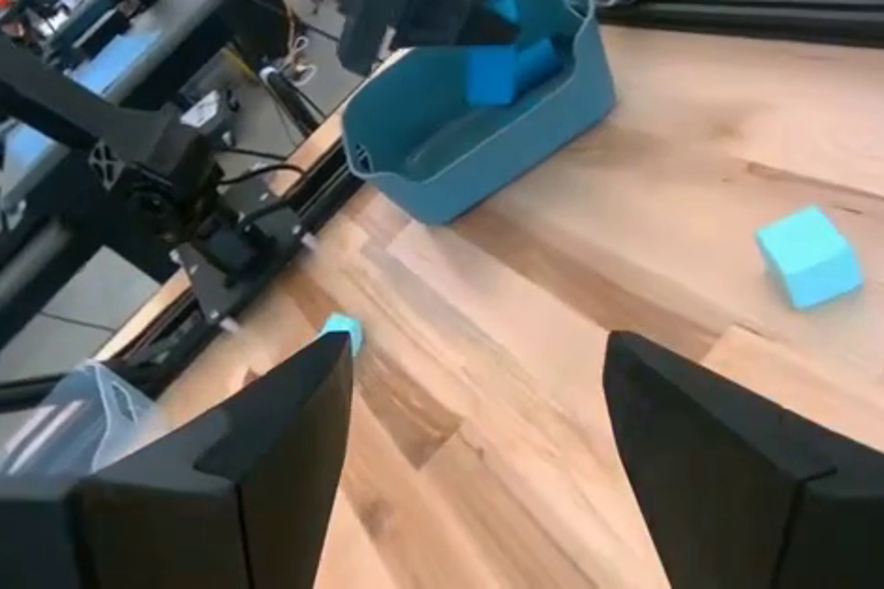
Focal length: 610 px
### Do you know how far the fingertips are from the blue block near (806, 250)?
9 in.

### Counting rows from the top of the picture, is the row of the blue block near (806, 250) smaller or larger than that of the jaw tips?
Smaller.

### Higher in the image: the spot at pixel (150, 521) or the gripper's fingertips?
The gripper's fingertips.

